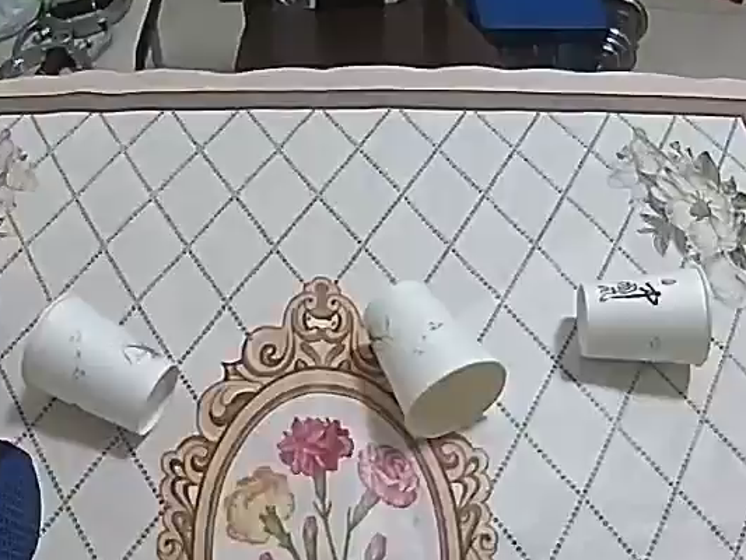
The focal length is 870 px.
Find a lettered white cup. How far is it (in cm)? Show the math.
Position in the image: (640, 318)
Endpoints: (638, 276), (638, 363)
Apparent span = 363 - 276 = 87 px
Physical span ≈ 6.2 cm
Depth = focal length * physical span / apparent span = 870 * 6.2 / 87 = 62.0 cm
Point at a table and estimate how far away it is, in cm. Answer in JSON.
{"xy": [686, 119], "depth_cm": 79.5}
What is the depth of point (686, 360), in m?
0.585
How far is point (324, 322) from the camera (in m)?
0.623
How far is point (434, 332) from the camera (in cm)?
54.8
